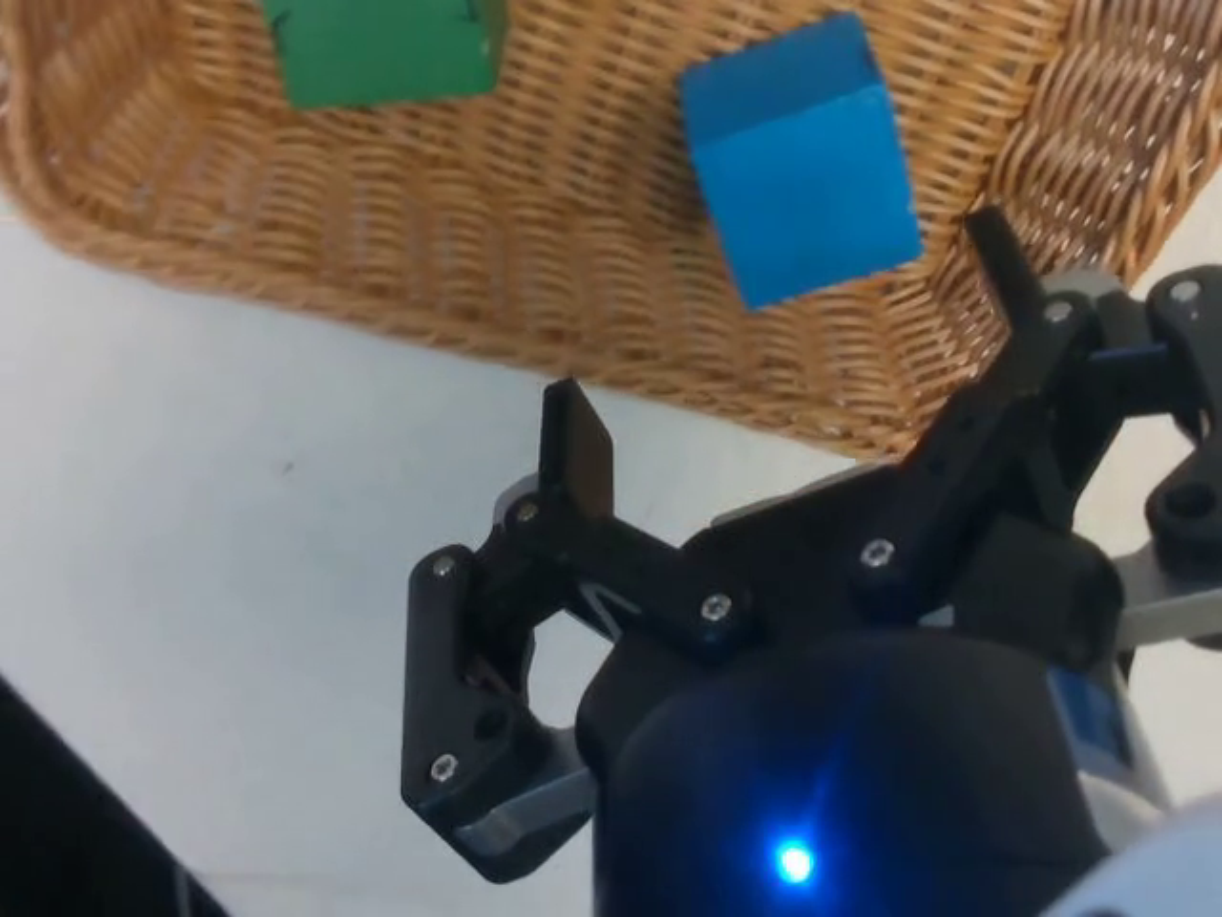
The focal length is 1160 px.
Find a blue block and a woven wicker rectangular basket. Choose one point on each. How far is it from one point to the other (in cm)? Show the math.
Blue block: pixel (791, 115), depth ≈ 27.4 cm
Woven wicker rectangular basket: pixel (524, 224), depth ≈ 34.7 cm
Offset across the image ≈ 6.9 cm
Depth offset = 34.7 − 27.4 = 7.3 cm
Total distance = √(offset across the image² + depth offset²) = √(6.9² + 7.3²) = 10.0 cm
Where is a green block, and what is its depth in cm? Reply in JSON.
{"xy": [350, 52], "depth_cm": 27.0}
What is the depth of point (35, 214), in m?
0.297
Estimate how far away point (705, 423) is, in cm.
42.9
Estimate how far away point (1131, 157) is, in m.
0.313
